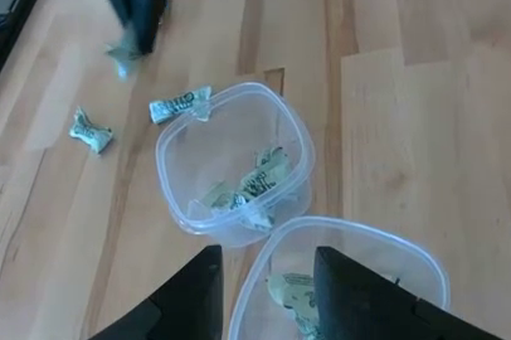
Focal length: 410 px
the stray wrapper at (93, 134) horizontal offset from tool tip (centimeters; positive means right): -13.2
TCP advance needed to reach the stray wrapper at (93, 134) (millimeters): 254
